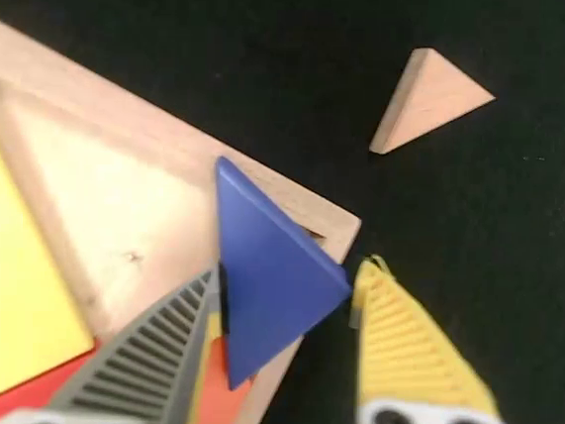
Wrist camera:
Which is the more faraway one, point <445, 83> or the dark blue triangle seen at <265, 265>? Answer in a sentence. Point <445, 83> is farther.
Calculate the distance from the dark blue triangle seen at <265, 265> to point <504, 286>. Measure in mm. Tell me briefly. Around 134 mm.
What distance separates point <308, 248> from the camera? Measure in mm. Answer in a sentence. I'd say 117 mm.
